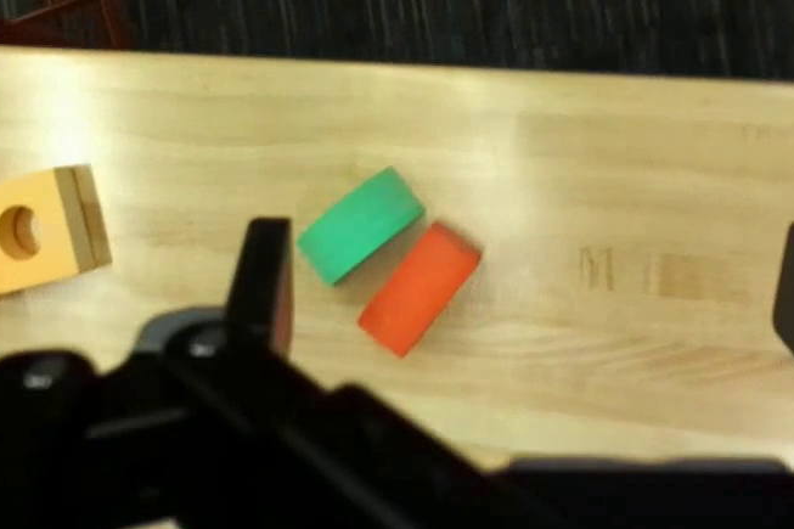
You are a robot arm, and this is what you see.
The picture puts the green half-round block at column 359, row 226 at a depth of 21.4 inches.
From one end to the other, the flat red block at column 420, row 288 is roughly 3.3 inches.
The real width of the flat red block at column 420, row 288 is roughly 1.5 inches.
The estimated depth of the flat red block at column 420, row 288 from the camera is 21.1 inches.
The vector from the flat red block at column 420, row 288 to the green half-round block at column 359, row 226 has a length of 2.1 inches.
